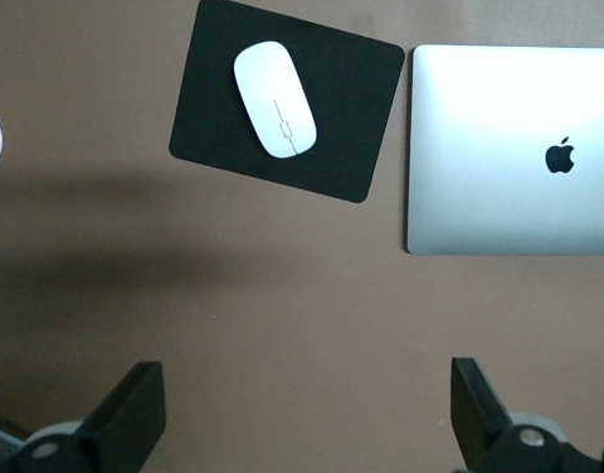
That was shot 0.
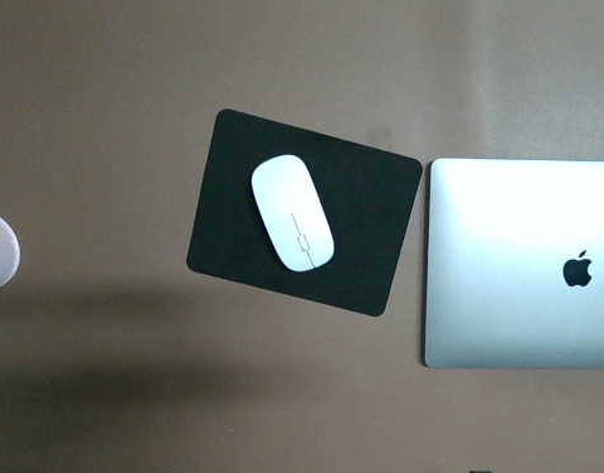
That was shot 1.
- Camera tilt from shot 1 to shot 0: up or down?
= down
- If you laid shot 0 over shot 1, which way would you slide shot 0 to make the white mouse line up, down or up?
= down
